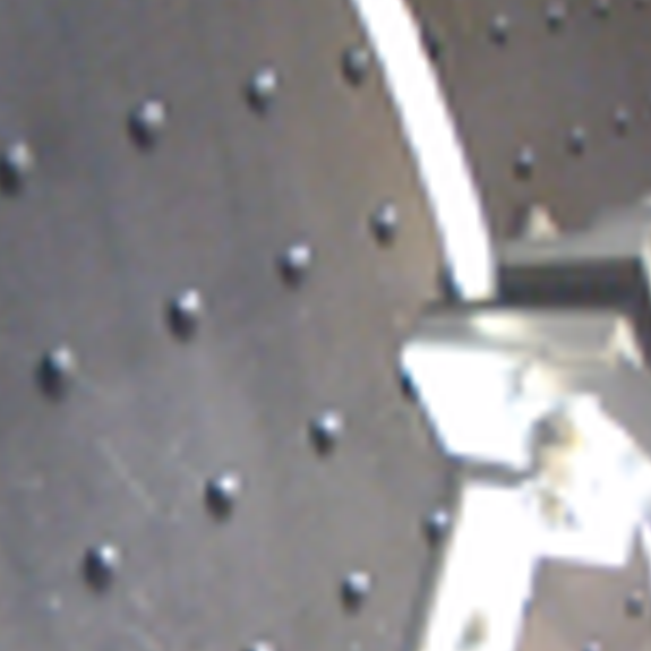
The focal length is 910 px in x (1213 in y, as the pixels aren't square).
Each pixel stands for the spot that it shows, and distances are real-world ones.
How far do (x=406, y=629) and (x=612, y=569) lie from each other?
8.1cm

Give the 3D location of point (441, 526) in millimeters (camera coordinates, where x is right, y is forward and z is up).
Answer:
(25, 193, -32)

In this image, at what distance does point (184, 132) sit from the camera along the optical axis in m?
0.153

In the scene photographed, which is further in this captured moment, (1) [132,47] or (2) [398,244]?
(2) [398,244]

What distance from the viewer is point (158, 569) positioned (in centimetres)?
14.7

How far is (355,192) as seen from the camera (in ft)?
0.585

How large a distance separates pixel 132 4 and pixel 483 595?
0.390ft

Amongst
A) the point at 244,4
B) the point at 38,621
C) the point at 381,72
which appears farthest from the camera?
the point at 381,72

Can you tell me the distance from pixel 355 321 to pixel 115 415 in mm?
53

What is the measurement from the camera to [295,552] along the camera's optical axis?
6.55 inches

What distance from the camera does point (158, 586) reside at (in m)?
0.147

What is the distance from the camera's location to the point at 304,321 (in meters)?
0.169

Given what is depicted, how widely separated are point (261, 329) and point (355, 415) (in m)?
0.026

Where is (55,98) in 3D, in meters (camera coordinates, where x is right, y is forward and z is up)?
(-0.042, 0.138, 0.027)

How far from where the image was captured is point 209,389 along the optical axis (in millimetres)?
155

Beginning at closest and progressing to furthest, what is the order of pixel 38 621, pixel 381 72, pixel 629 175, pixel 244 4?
pixel 38 621 → pixel 244 4 → pixel 381 72 → pixel 629 175

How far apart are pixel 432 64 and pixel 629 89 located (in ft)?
0.279

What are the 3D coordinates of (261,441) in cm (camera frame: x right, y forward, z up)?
(-1.1, 16.2, -1.5)

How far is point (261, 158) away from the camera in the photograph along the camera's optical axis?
6.45 inches

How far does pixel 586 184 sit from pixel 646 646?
103 mm

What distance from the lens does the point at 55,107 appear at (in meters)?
0.138

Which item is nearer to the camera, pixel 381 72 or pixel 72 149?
pixel 72 149

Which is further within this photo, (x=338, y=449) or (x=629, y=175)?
(x=629, y=175)
